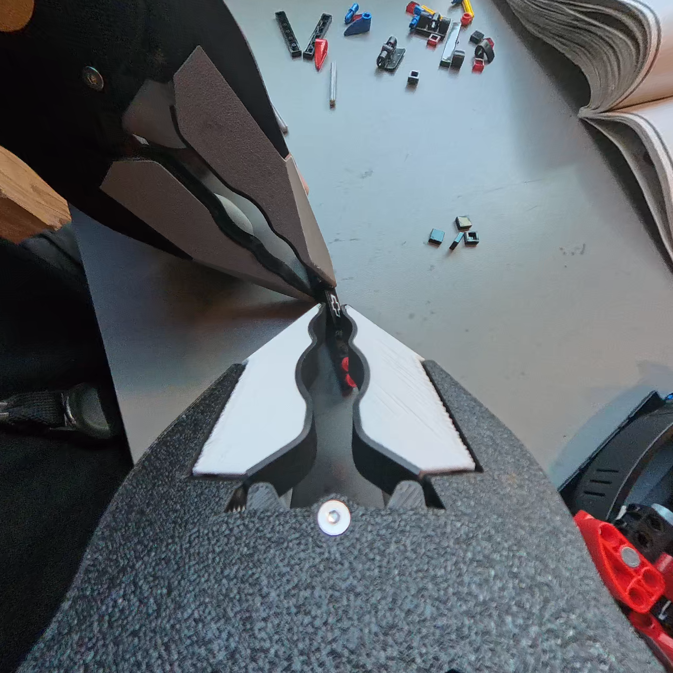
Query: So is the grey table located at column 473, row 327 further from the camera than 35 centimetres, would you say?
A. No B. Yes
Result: A. No
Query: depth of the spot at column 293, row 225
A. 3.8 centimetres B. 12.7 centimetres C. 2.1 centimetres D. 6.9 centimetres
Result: B. 12.7 centimetres
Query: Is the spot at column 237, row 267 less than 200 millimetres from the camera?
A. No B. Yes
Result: B. Yes
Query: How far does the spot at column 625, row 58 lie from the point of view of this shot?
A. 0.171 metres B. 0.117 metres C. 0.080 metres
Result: A. 0.171 metres
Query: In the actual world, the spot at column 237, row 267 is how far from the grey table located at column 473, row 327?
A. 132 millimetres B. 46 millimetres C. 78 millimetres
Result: A. 132 millimetres
